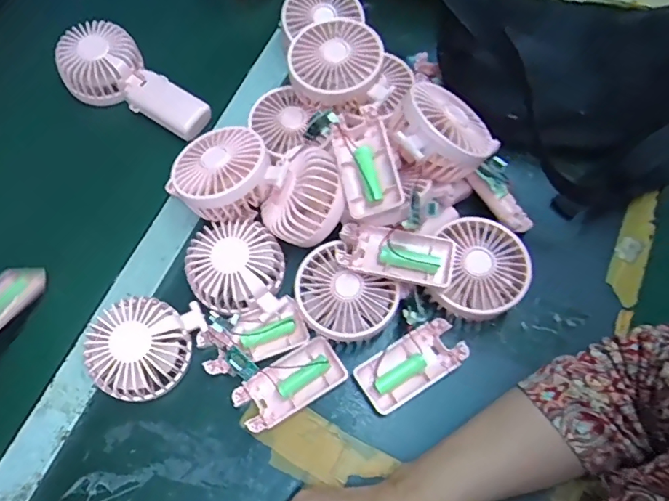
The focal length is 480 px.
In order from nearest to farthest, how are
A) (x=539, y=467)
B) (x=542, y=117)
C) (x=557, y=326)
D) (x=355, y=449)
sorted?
(x=539, y=467) < (x=355, y=449) < (x=557, y=326) < (x=542, y=117)

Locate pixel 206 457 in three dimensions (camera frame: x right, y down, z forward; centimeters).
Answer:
(-10.6, 17.3, 38.3)

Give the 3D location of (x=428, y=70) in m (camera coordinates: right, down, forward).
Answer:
(0.101, -0.196, 0.551)

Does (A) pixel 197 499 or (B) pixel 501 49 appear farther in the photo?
(B) pixel 501 49

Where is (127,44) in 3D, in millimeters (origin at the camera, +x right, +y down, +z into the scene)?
(-229, -227, 530)

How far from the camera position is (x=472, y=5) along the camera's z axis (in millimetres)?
462

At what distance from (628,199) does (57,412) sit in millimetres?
549

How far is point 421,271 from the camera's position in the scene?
15.81 inches

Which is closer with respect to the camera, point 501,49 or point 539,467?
point 539,467

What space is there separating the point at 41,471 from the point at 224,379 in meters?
0.166

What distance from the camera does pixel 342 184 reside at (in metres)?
0.409

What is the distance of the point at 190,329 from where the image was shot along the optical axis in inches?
16.05

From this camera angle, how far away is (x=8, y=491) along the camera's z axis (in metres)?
0.362

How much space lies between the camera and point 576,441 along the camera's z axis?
1.123 ft

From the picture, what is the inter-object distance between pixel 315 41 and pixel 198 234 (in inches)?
8.39

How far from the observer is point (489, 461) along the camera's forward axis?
34.2 centimetres

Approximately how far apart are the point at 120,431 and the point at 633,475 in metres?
0.377

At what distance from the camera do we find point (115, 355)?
37.0 cm

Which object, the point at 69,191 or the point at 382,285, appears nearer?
the point at 382,285

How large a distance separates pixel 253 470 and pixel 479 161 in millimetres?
318

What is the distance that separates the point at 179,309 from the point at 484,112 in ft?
1.159

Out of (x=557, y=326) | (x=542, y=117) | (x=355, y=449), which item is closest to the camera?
(x=355, y=449)

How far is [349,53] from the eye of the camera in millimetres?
455
